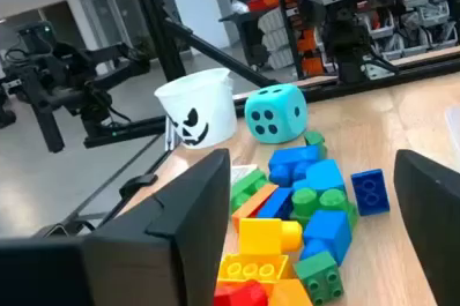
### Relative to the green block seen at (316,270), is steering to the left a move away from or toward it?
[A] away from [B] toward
[A] away from

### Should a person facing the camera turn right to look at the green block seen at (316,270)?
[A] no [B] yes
[A] no

